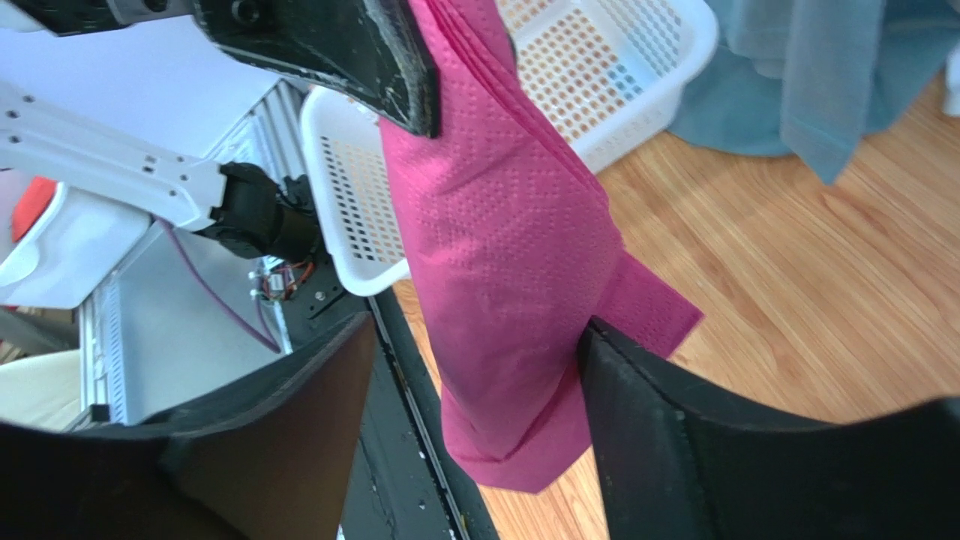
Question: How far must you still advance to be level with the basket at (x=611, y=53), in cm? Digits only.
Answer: 37.5

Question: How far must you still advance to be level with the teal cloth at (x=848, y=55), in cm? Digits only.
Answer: 10.3

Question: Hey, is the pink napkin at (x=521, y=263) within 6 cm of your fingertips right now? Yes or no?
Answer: Yes.

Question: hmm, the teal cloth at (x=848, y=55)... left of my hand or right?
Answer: right

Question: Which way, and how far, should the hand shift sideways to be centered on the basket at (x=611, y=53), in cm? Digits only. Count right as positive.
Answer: 13.3

